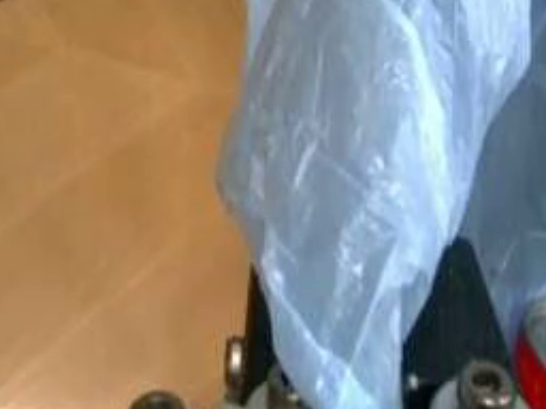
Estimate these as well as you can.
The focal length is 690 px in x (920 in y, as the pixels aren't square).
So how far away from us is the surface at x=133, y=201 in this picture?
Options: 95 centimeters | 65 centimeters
95 centimeters
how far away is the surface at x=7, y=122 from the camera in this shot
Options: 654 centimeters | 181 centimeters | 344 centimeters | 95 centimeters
95 centimeters
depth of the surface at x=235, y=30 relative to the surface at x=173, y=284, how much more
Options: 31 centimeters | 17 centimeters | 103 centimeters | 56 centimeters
17 centimeters
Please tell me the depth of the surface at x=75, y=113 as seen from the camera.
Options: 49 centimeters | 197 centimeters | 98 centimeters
98 centimeters
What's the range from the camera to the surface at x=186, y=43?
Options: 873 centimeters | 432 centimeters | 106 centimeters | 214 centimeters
106 centimeters
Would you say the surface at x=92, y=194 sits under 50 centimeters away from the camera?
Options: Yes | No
No
